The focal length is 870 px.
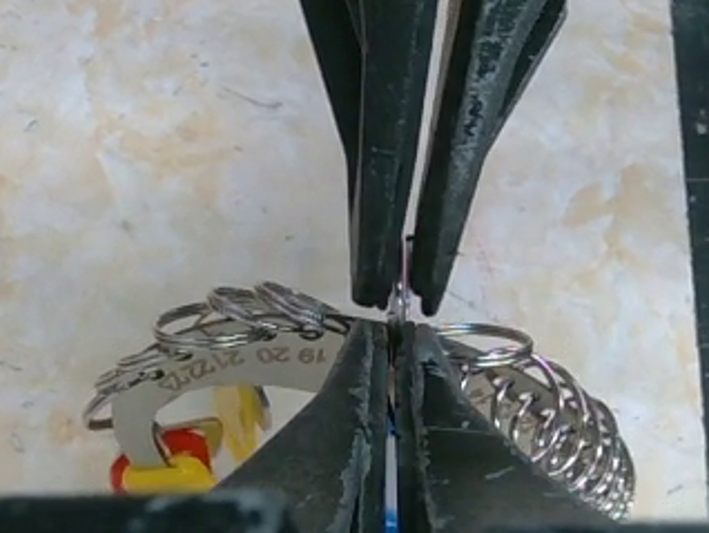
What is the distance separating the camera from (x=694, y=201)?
37.9 cm

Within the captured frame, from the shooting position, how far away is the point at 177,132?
1.186 ft

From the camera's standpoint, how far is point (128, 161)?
0.35 meters

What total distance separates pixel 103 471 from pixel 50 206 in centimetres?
11.2

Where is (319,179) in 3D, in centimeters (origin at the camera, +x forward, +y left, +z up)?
(35.2, 1.4, 3.5)

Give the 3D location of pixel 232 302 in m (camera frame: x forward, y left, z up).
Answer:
(0.170, 0.023, -0.007)

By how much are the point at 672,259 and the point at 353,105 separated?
0.746ft

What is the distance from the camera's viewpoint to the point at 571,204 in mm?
353

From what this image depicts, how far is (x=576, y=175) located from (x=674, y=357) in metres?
0.09

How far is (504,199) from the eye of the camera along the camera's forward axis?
0.35 metres

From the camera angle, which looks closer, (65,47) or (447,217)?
(447,217)

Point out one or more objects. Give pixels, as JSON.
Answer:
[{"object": "keyring", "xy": [224, 326]}]

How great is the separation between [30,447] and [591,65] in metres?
0.29

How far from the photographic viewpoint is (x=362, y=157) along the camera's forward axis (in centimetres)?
12.6

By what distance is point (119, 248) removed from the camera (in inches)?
12.73

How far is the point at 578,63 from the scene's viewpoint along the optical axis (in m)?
0.41

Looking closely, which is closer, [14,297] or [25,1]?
[14,297]

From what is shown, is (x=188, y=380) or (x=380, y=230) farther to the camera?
(x=188, y=380)
